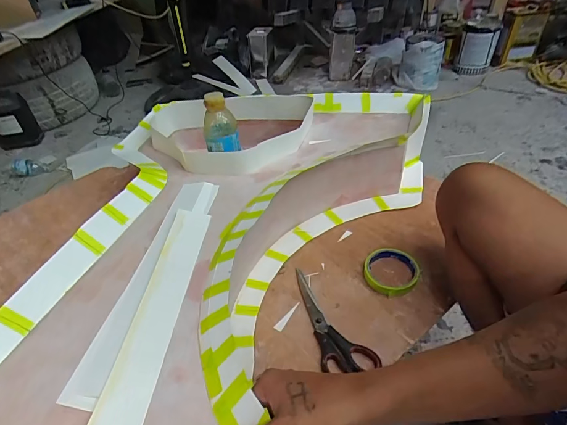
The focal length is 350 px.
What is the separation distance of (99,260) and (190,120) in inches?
17.89

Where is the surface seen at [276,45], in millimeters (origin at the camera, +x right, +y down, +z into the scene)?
(-49, -1020, 2138)

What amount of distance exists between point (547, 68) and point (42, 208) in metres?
2.142

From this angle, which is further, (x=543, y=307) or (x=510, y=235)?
(x=510, y=235)

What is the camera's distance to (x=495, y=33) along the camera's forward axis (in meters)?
1.686

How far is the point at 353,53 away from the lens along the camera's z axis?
5.967 feet

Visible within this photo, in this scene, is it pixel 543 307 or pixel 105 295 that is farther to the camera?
pixel 105 295

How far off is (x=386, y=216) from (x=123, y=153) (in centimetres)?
55.4

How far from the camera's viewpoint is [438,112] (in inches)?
57.95

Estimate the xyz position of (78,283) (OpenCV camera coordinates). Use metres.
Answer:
(-0.278, 0.096, 0.458)

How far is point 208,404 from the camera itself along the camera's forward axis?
1.144 ft

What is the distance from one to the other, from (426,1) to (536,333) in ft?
7.203

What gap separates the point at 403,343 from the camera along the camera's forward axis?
1.756 ft

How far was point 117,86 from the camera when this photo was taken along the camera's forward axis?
1889 millimetres

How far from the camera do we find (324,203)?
73.5 centimetres

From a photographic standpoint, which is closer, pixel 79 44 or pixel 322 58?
pixel 79 44

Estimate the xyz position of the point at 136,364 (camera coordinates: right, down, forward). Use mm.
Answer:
(-160, 165, 373)

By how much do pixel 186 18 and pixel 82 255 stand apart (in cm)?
226.9

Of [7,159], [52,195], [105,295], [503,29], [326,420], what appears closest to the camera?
[326,420]

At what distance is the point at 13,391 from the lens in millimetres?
357

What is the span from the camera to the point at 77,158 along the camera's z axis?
1.406 metres

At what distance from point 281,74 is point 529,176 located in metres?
1.202

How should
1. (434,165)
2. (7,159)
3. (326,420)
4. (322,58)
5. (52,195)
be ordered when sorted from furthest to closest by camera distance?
(322,58) → (7,159) → (434,165) → (52,195) → (326,420)
